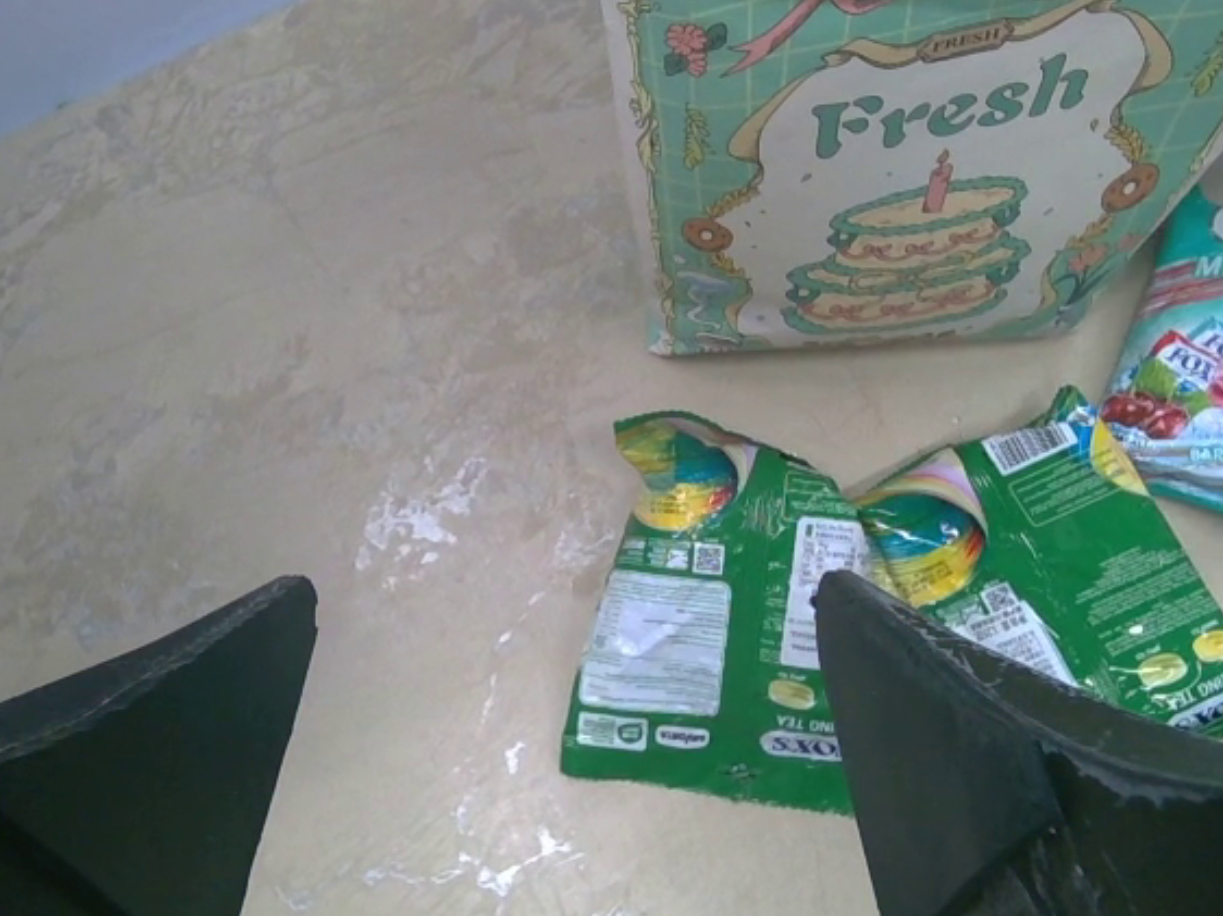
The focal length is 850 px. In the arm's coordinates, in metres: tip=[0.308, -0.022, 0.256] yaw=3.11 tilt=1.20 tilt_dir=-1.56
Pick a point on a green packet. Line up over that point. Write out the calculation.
Green packet: pixel (697, 695)
Where the gripper would land: (643, 700)
Error right in the image ≈ 0.022 m
Error up in the image ≈ 0.002 m
Image right, in the arm's axes = (cos(yaw), sin(yaw)) = (cos(3.11), sin(3.11)) = (-1.000, 0.032)
Image up, in the arm's axes = (-sin(yaw), cos(yaw)) = (-0.032, -1.000)
Move = error right · image right + error up · image up = 0.022 · (-1.000, 0.032) + 0.002 · (-0.032, -1.000) = (-0.022, -0.001) m
Goal = tip + move = (0.308, -0.022) + (-0.022, -0.001) = (0.286, -0.023) m
Distance to move = √((-0.022)² + (-0.001)²) = 0.022 m
Already lined up (within 0.02 m)? 0.022 ≥ 0.02, so no
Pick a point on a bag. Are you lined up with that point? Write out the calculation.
Bag: pixel (899, 129)
Where the gripper would land: (643, 700)
Error right in the image ≈ 0.092 m
Error up in the image ≈ 0.156 m
Image right, in the arm's axes = (cos(yaw), sin(yaw)) = (cos(3.11), sin(3.11)) = (-1.000, 0.032)
Image up, in the arm's axes = (-sin(yaw), cos(yaw)) = (-0.032, -1.000)
Move = error right · image right + error up · image up = 0.092 · (-1.000, 0.032) + 0.156 · (-0.032, -1.000) = (-0.097, -0.153) m
Goal = tip + move = (0.308, -0.022) + (-0.097, -0.153) = (0.211, -0.175) m
Distance to move = √((-0.097)² + (-0.153)²) = 0.181 m
Lined up (within 0.02 m)? 0.181 ≥ 0.02, so no
